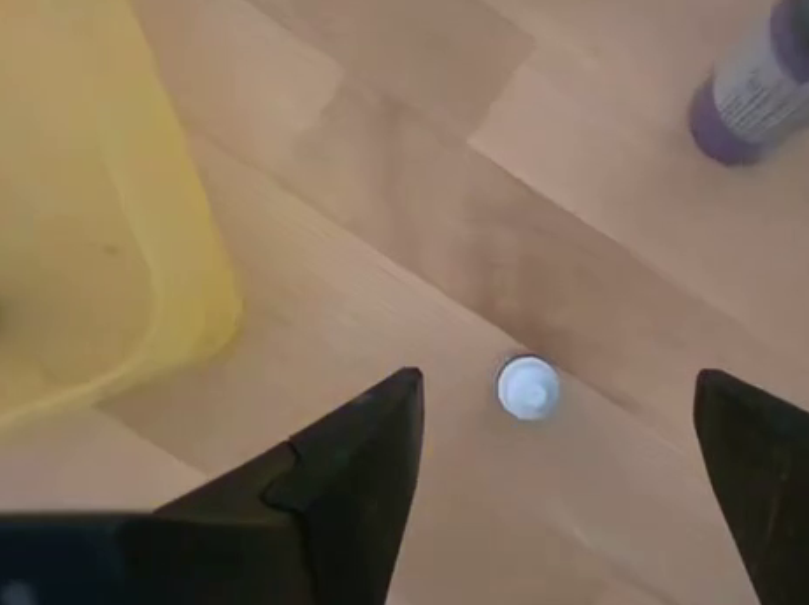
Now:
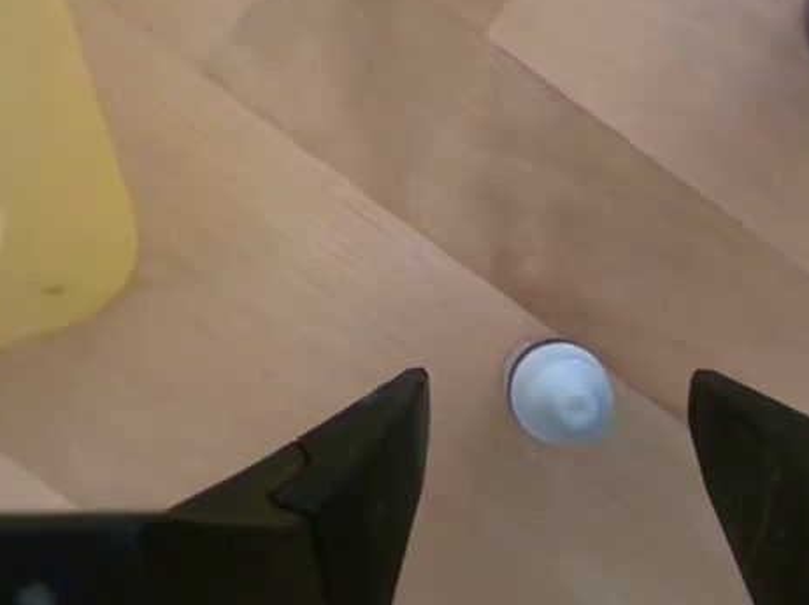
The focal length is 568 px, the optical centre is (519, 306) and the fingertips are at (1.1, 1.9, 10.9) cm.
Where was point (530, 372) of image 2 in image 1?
[509, 377]
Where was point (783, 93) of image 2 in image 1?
[674, 173]
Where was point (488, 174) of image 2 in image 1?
[473, 239]
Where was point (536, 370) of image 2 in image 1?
[513, 375]
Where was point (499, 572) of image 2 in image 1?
[498, 512]
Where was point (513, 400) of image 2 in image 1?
[501, 396]
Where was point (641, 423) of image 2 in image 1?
[591, 408]
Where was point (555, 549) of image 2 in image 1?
[537, 495]
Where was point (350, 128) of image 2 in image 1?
[380, 215]
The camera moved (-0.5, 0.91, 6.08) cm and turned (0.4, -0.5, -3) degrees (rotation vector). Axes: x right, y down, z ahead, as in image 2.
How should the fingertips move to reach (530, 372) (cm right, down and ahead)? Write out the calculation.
In image 1: (509, 377)
Lens distortion: small
With the camera's turn undone = (509, 377) rotated by (-0.4, 0.5, 3) degrees = (510, 381)
Disparity in x = 510 - 530 = -20 px
Pixels from centre = 510 - 519 = -9 px
Depth = (focal length * move right - pixels from centre * move ahead) / disparity = (568 * (-0.5) - (-9) * 6.08) / (-20) = (-284 - (-54.72)) / (-20) = -229.28 / (-20) = 11.5 cm
Right of the camera = (x - centre x) * depth / focal length = (530 - 519) * 11.5 / 568 = 0.2 cm
Down from the camera = (y - centre y) * depth / focal length = (372 - 306) * 11.5 / 568 = 1.3 cm
Offset = (right, down, depth) - fingertips = (0.2, 1.3, 11.5) - (1.1, 1.9, 10.9) = (-0.9, -0.6, 0.6) cm
If I closed now, would that point be between the fingertips? maybe
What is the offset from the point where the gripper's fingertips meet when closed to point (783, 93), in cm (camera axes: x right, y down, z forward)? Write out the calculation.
In image 1: (674, 173)
Lens distortion: small
With the camera's turn undone = (674, 173) rotated by (-0.4, 0.5, 3) degrees = (686, 185)
Disparity in x = 686 - 783 = -97 px
Pixels from centre = 686 - 519 = 167 px
Depth = (focal length * move right - pixels from centre * move ahead) / disparity = (568 * (-0.5) - 167 * 6.08) / (-97) = (-284 - 1015.36) / (-97) = -1299.36 / (-97) = 13.4 cm
Right of the camera = (x - centre x) * depth / focal length = (783 - 519) * 13.4 / 568 = 6.2 cm
Down from the camera = (y - centre y) * depth / focal length = (93 - 306) * 13.4 / 568 = -5.0 cm
Offset = (right, down, depth) - fingertips = (6.2, -5.0, 13.4) - (1.1, 1.9, 10.9) = (5.1, -6.9, 2.5) cm
If I closed now, would that point be between the fingertips? no
